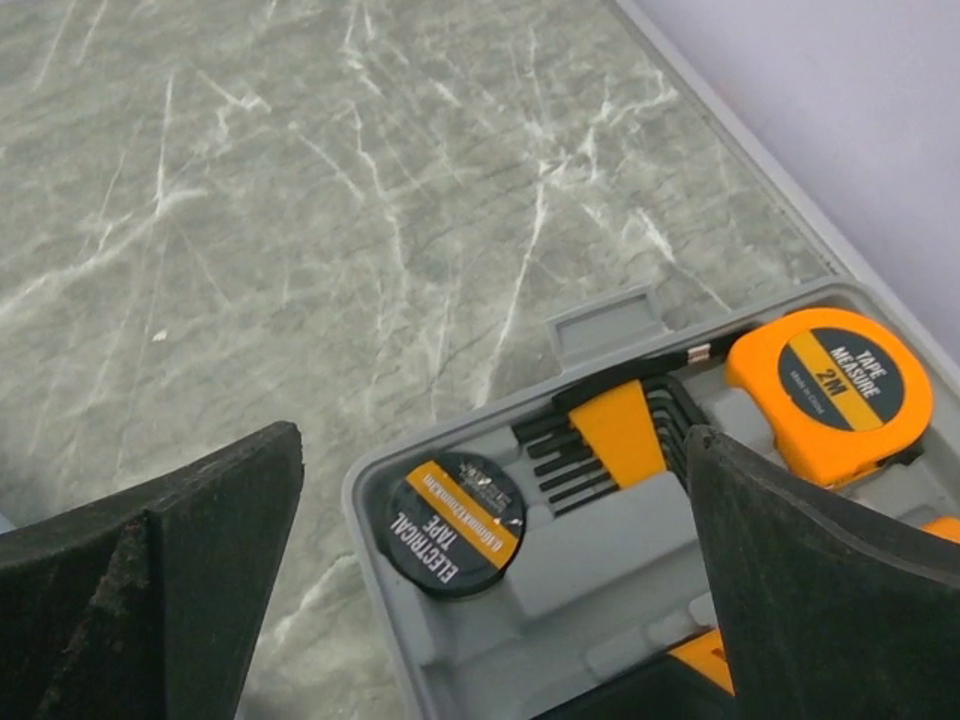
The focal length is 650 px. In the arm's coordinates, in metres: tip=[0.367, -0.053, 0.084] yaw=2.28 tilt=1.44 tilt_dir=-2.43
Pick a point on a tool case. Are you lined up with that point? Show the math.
Tool case: at (512, 653)
Spot straight below the gripper: (504, 522)
Offset right in the picture ≈ 0.002 m
Offset up in the picture ≈ -0.036 m
Picture right, in the arm's axes = (cos(yaw), sin(yaw)) = (cos(2.28), sin(2.28)) = (-0.651, 0.759)
Picture up, in the arm's axes = (-sin(yaw), cos(yaw)) = (-0.759, -0.651)
Move = offset right * picture right + offset up * picture up = 0.002 * (-0.651, 0.759) + (-0.036) * (-0.759, -0.651) = (0.026, 0.025) m
Goal = tip + move = (0.367, -0.053) + (0.026, 0.025) = (0.393, -0.028) m
Length of the move = sqrt(0.026^2 + 0.025^2) = 0.036 m
Lined up (within 0.02 m)? 0.036 >= 0.02, so no
